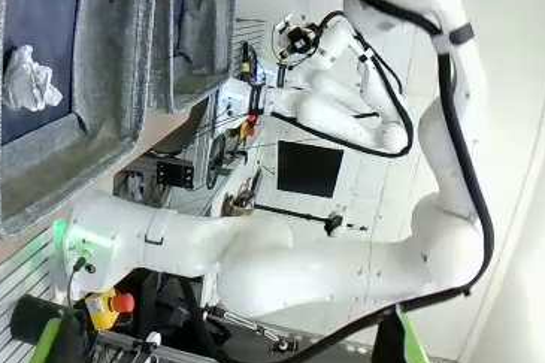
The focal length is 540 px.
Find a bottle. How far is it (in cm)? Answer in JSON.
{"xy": [105, 305], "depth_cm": 104.5}
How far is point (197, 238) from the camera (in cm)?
92.1
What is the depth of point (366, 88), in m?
1.926
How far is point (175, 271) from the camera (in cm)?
93.6
